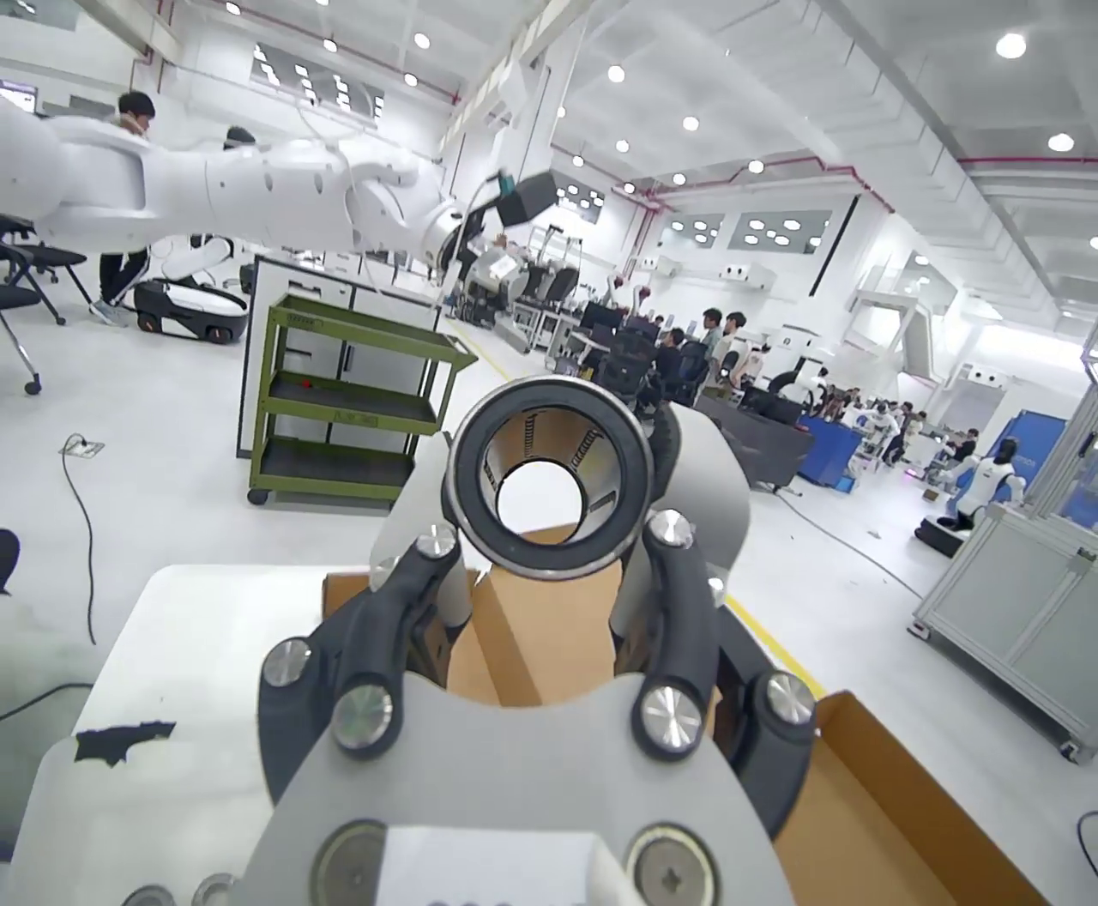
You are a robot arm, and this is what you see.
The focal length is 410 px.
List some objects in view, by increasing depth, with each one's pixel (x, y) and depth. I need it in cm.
brown cardboard box: [868, 825], 27.5 cm
green tool cart: [278, 463], 150.3 cm
black office chair: [623, 371], 371.9 cm
black office chair: [682, 389], 382.7 cm
white humanoid robot: [881, 426], 499.9 cm

